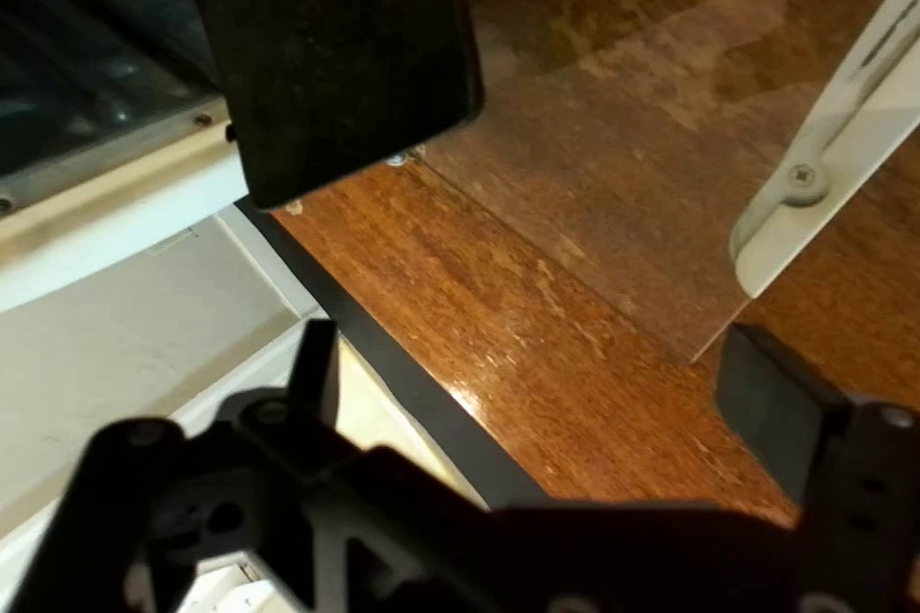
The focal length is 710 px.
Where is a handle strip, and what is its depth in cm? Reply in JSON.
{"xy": [860, 121], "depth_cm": 17.0}
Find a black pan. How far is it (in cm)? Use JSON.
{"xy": [338, 65], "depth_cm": 18.0}
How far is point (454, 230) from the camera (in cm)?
32.7
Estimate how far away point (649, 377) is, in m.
0.29
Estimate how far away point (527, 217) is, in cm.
29.5
